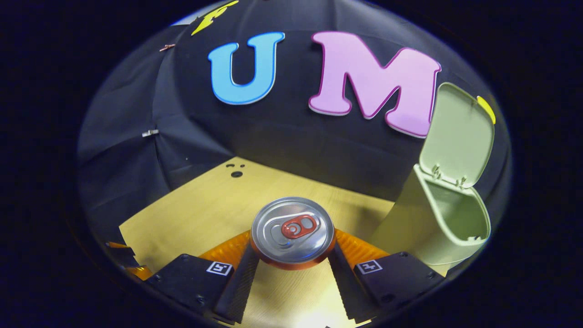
[request] farther from camera: the yellow wood-grain bench located at [200, 205] or the pop can located at [292, 231]?
Options: the yellow wood-grain bench | the pop can
[reply] the yellow wood-grain bench
[request] If you stretched a string from the yellow wood-grain bench located at [200, 205] straight to the pop can located at [292, 231], how long would it be?
Options: 313 mm | 770 mm | 491 mm
[reply] 491 mm
[request] what is distance of the spot at [293, 89] to the camera
Options: 173 mm | 250 mm | 361 mm
[reply] 361 mm
[request] Please tell me whether the spot at [248, 84] or the spot at [305, 180] is farther from the camera.
Options: the spot at [248, 84] | the spot at [305, 180]
[reply] the spot at [305, 180]
